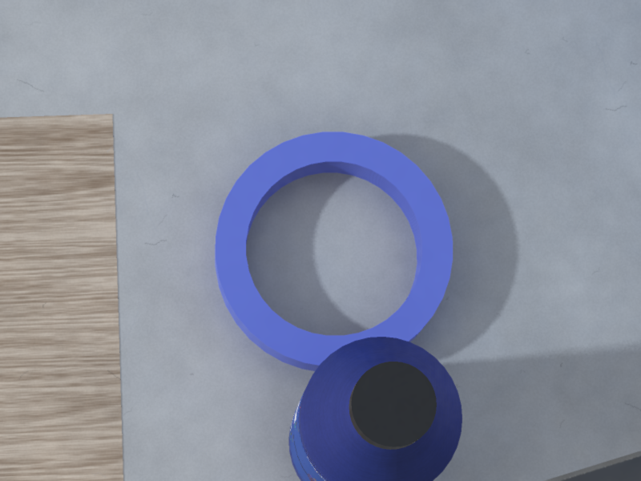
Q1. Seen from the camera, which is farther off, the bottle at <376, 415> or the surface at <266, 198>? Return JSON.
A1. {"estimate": "surface at <266, 198>"}

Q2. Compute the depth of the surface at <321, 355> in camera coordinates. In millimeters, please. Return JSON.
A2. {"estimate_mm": 874}

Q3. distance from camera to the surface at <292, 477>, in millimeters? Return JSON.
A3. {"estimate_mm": 889}

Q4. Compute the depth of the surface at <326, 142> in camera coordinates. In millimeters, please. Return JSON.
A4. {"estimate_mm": 890}

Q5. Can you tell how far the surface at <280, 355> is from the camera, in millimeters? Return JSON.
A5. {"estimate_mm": 880}

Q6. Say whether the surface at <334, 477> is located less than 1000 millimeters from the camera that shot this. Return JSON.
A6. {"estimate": true}

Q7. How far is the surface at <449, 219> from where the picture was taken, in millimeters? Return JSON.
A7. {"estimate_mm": 912}

